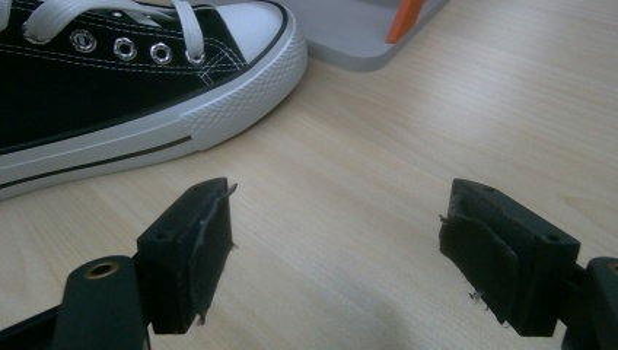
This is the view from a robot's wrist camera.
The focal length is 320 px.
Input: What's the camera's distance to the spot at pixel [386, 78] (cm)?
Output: 23.1 cm.
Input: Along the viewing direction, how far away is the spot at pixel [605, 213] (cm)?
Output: 15.9 cm.
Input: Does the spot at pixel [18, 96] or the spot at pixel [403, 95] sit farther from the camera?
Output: The spot at pixel [403, 95].
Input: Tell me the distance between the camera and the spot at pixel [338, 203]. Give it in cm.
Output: 16.6 cm.
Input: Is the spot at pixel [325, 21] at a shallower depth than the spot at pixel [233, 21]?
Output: No.
